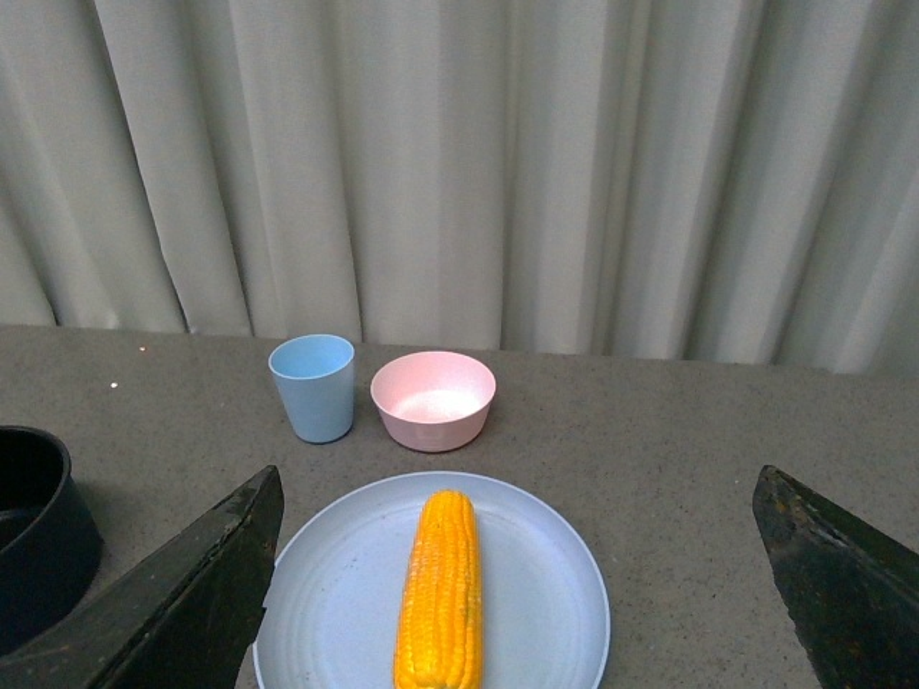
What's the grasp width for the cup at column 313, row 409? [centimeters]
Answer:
6.7 centimeters.
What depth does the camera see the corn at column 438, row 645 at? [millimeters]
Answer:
317 millimeters.
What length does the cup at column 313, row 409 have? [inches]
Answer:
4.2 inches.
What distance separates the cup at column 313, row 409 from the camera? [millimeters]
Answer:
524 millimeters.
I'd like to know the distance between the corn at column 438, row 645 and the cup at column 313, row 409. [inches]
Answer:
10.4 inches.
